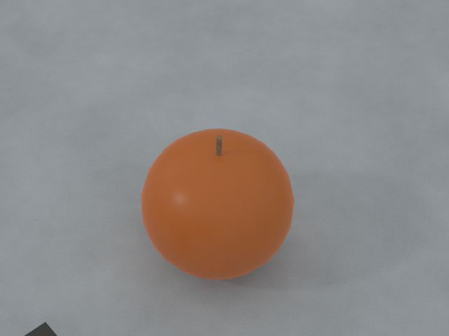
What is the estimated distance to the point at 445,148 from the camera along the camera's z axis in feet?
1.444

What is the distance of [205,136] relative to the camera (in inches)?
13.82

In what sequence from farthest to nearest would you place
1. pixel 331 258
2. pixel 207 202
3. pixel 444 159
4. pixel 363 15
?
pixel 363 15, pixel 444 159, pixel 331 258, pixel 207 202

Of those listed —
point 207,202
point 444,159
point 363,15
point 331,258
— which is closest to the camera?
point 207,202

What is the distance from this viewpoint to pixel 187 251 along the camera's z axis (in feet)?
1.108

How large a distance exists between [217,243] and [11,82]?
20.5 centimetres

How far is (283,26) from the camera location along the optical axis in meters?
0.516

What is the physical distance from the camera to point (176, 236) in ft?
1.104

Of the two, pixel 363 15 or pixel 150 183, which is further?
pixel 363 15

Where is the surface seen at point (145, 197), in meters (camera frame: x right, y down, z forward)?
(-0.035, 0.013, 0.349)

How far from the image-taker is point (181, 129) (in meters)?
0.446

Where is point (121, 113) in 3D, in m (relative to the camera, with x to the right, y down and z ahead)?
(-0.060, -0.032, 0.454)

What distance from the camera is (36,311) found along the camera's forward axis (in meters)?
0.359

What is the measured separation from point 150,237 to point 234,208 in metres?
0.047

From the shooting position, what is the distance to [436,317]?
0.362 m

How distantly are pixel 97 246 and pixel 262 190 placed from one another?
0.098 m

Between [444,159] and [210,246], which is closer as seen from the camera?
[210,246]

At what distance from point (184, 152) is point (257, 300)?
80 millimetres

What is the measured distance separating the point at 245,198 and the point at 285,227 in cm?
2.9

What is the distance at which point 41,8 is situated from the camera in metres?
0.524

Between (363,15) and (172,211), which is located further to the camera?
(363,15)

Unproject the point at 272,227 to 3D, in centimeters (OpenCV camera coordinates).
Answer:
(2.1, 2.6, 34.0)
